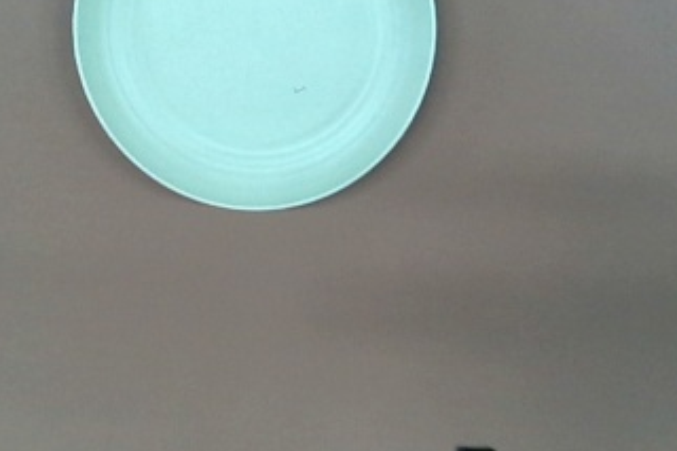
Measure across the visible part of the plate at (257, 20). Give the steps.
True size ≈ 22.3 cm
Opposite edges: (75, 27), (434, 27)
Apparent size = 434 - 75 = 359 px
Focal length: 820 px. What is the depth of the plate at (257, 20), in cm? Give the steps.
Depth = focal length × true size / apparent size = 820 × 22.3 / 359 = 50.9 cm
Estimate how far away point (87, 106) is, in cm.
55.0
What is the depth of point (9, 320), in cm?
59.0
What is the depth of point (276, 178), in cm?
53.8
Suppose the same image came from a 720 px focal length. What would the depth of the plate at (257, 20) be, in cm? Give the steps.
Depth = focal length × true size / apparent size = 720 × 22.3 / 359 = 44.7 cm
